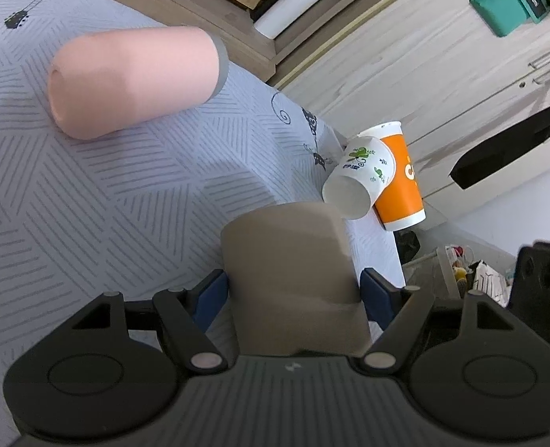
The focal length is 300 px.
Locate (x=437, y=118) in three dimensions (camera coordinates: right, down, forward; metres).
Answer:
(0.408, -0.261, 0.631)

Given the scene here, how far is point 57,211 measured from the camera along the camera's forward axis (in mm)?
123

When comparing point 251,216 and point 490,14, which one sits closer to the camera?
point 251,216

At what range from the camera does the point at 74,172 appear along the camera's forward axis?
0.446ft

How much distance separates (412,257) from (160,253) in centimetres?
128.4

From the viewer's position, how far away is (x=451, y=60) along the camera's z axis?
472 millimetres

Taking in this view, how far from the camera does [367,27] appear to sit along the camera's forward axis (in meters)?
0.427

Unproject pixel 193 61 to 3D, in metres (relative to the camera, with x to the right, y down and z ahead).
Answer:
(-0.051, -0.098, 0.157)

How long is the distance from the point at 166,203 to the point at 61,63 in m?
0.106

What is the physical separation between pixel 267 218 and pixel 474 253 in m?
1.392

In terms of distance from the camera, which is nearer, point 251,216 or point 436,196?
point 251,216

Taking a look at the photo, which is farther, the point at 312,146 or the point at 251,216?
the point at 312,146

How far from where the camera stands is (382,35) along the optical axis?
0.440 m

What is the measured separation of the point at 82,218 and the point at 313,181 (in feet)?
0.733

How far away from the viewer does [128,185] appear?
15.9cm

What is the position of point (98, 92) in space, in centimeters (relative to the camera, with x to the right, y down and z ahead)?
(-8.9, -6.3, 11.7)

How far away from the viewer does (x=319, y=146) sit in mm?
338

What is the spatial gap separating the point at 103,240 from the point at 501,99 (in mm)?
855

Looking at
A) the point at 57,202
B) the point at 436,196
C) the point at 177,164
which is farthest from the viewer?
the point at 436,196

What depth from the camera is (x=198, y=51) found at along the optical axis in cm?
15.7

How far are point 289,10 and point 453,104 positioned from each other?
44.8 centimetres

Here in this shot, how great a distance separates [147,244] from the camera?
0.515 feet

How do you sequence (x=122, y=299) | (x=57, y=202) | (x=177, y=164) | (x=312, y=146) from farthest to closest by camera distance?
(x=312, y=146) > (x=177, y=164) > (x=57, y=202) > (x=122, y=299)
